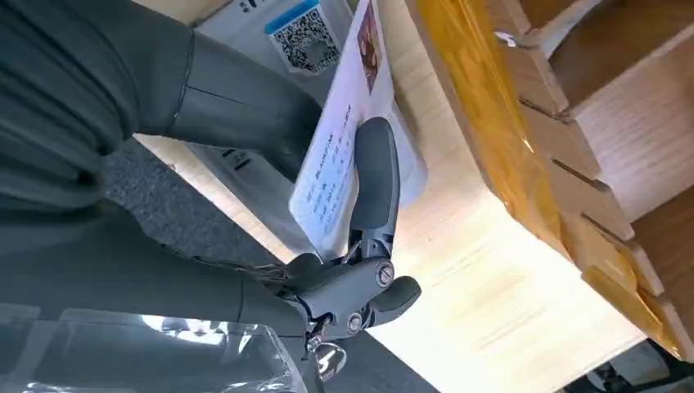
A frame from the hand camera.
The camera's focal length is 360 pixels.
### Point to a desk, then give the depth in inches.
(482, 270), 11.3 inches

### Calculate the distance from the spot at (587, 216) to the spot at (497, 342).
approx 10.8 inches

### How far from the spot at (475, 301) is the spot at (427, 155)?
6.4 inches

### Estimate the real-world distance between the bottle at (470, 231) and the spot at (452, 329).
I can't spot any bottle.

